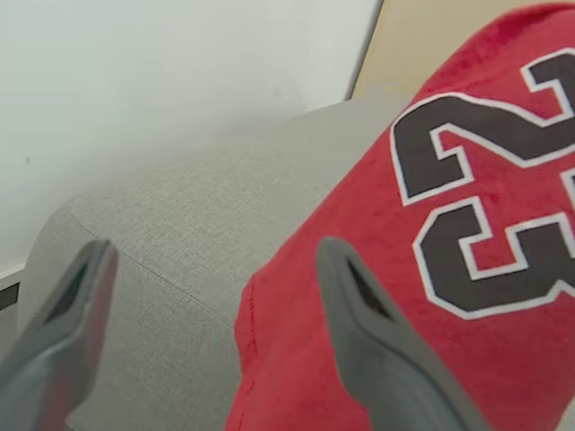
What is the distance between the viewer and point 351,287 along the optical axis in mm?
91

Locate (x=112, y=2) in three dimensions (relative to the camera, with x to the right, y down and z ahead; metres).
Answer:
(-0.251, -0.310, 0.687)

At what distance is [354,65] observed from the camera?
1.684 m

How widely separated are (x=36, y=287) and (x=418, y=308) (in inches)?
16.07

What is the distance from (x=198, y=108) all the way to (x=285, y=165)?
0.450m

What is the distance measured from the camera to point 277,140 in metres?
0.694

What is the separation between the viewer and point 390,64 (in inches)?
64.15

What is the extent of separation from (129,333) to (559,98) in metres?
0.363

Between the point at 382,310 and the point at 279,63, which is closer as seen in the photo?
the point at 382,310

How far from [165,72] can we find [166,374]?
604 mm

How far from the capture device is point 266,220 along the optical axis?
50.2cm

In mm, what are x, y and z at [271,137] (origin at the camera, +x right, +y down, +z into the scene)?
(-24, -109, 699)

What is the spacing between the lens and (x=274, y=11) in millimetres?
1099

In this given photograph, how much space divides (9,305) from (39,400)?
794mm

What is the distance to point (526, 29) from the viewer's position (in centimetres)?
21.6

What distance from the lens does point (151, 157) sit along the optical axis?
92.9cm

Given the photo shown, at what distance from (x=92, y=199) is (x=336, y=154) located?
1.083ft

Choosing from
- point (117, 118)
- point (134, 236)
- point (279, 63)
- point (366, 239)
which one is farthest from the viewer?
point (279, 63)

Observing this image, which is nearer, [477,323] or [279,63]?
[477,323]

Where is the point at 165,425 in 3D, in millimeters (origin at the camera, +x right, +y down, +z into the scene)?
(-105, 184, 422)

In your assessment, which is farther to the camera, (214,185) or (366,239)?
(214,185)

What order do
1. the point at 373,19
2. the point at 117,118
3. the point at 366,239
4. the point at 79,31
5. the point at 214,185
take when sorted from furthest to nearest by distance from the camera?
the point at 373,19 > the point at 117,118 > the point at 79,31 > the point at 214,185 > the point at 366,239

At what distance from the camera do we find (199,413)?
1.325 feet
